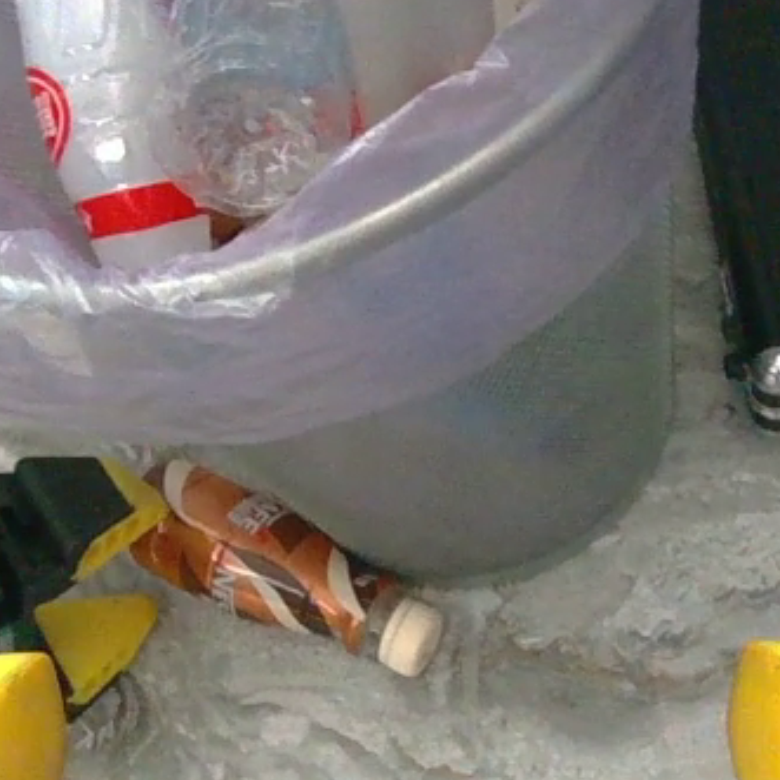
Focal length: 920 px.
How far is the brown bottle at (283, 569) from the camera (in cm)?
44.1
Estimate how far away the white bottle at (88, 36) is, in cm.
31.3
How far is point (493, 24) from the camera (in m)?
0.281
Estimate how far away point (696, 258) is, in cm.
50.3
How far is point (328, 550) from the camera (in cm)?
43.4
